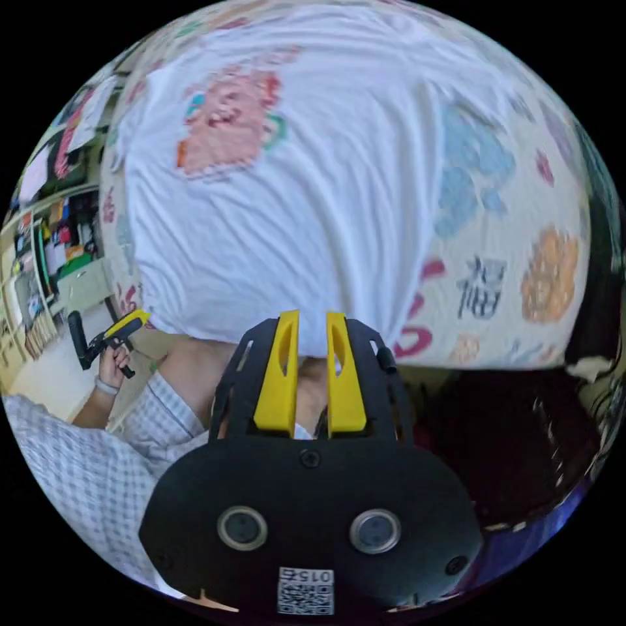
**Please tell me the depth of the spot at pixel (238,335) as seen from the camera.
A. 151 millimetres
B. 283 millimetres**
B. 283 millimetres

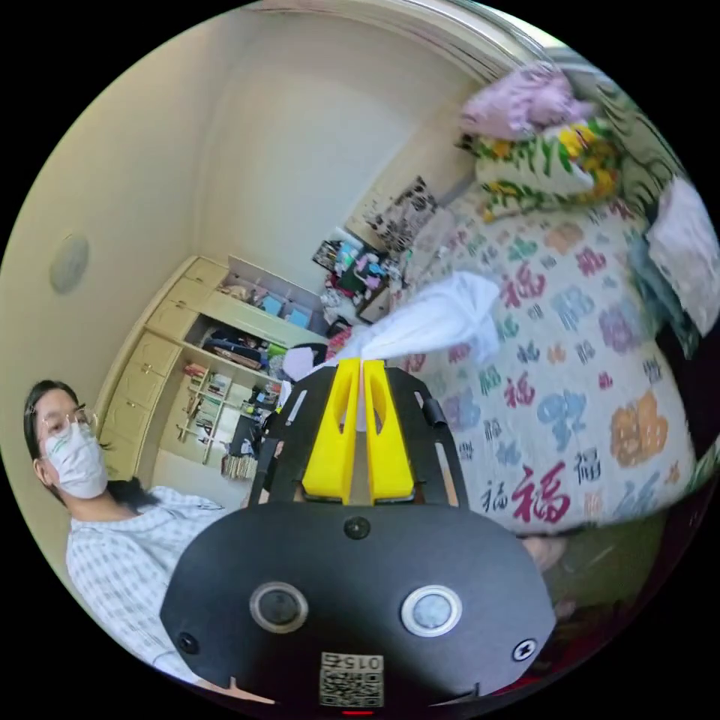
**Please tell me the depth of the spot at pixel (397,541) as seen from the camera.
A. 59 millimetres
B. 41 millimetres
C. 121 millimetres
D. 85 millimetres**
B. 41 millimetres

